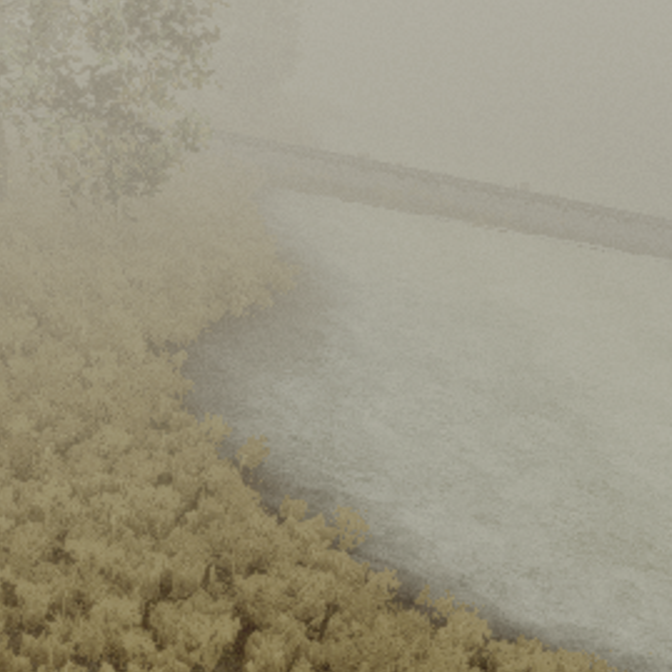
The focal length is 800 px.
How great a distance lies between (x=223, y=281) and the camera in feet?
58.8

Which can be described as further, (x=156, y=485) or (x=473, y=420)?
(x=473, y=420)

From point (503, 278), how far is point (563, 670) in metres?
19.5

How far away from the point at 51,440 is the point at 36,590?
342 cm

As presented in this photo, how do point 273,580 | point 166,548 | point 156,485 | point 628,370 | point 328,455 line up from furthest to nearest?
point 628,370 > point 328,455 > point 156,485 > point 166,548 > point 273,580

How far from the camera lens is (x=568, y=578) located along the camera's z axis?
11.2 meters

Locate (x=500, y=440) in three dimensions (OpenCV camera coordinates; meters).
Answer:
(3.06, 2.06, 15.21)

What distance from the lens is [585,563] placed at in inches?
464

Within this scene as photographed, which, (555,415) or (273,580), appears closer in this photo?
(273,580)

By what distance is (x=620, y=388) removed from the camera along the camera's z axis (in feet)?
64.5

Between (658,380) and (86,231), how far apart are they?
1474cm

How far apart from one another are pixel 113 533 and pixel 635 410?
13.1m

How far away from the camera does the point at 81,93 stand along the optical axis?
1896 centimetres

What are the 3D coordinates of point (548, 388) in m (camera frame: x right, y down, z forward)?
(4.70, 1.31, 18.44)

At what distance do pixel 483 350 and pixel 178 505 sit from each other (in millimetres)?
11250

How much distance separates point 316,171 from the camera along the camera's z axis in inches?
1327

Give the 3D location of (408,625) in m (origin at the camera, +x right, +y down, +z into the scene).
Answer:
(0.80, 3.25, 8.58)

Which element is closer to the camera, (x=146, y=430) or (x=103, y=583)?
(x=103, y=583)

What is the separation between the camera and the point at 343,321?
19268 mm

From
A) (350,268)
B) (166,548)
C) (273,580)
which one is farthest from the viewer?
(350,268)

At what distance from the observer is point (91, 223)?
21.0 m
